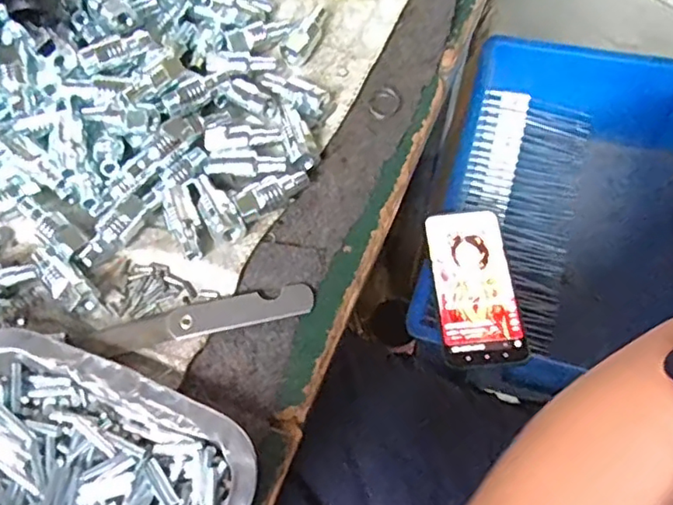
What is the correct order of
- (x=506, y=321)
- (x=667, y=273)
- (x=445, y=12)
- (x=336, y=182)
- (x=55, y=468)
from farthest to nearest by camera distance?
(x=667, y=273), (x=506, y=321), (x=445, y=12), (x=336, y=182), (x=55, y=468)

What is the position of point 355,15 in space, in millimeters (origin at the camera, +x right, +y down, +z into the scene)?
(16, -197, 495)

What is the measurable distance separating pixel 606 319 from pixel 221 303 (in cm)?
51.9

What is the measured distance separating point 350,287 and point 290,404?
82mm

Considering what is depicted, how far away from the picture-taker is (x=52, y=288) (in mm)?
367

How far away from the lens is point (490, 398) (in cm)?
50.7

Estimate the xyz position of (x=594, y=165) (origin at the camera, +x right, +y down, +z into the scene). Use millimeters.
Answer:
(341, -115, 787)

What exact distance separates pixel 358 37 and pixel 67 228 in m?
0.267

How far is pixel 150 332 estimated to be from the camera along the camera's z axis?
1.177 feet

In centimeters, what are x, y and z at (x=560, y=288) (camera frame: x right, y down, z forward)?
(27.0, 4.4, 71.7)

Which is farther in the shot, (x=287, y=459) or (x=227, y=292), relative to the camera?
(x=227, y=292)

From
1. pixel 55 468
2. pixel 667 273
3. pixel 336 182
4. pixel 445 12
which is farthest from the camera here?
pixel 667 273

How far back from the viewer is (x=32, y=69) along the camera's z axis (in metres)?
0.404

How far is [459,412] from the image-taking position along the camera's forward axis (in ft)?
1.594

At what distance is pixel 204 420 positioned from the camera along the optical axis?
320 mm

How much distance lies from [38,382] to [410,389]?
0.891 ft

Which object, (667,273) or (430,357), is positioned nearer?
(430,357)

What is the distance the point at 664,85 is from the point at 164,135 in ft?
1.990

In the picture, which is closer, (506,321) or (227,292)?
(227,292)

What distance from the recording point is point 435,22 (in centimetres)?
47.9

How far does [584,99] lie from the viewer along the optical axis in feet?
2.519

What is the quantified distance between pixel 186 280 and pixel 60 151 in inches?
4.65

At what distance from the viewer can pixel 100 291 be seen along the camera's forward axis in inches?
14.91
